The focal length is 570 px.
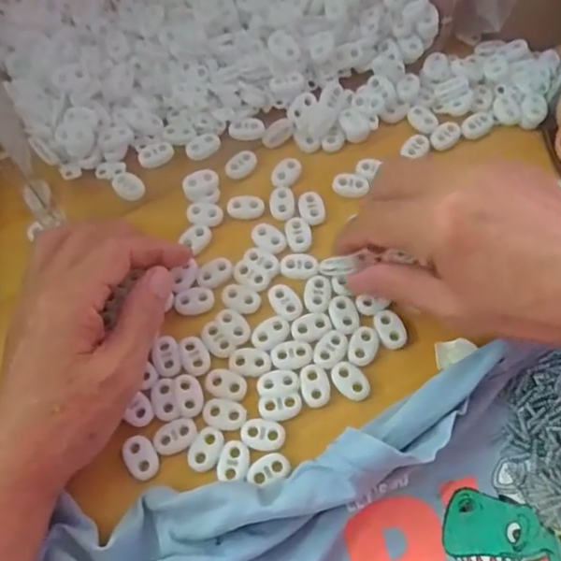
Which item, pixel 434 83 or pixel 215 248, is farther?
pixel 434 83

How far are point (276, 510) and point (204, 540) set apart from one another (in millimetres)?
40

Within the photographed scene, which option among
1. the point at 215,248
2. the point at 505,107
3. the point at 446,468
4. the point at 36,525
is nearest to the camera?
the point at 36,525

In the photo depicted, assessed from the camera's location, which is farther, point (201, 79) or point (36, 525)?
point (201, 79)

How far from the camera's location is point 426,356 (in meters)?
0.310

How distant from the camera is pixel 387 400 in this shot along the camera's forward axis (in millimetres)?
302

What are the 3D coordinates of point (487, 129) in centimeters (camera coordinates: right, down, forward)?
(13.5, -9.9, 37.3)

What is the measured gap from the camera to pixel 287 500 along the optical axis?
0.257 m

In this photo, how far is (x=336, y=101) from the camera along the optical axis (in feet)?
1.222

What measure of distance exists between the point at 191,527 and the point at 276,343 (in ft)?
0.332

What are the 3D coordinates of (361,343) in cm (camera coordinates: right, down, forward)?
(4.4, 3.4, 31.1)

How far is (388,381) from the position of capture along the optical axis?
307 mm

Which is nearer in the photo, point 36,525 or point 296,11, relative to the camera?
point 36,525

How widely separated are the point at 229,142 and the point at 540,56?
0.222 metres

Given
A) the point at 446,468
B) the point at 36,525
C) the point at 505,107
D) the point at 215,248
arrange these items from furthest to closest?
the point at 505,107 → the point at 215,248 → the point at 446,468 → the point at 36,525

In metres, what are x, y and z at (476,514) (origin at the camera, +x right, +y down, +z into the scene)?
(0.094, 0.113, 0.276)

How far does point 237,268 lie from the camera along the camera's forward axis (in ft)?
1.088

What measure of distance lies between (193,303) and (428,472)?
153mm

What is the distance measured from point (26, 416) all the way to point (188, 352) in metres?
0.088

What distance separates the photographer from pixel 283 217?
34.8 centimetres

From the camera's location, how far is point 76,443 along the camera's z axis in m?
0.252

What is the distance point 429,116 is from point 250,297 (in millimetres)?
171

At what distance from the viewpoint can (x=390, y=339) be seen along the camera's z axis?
0.311 m
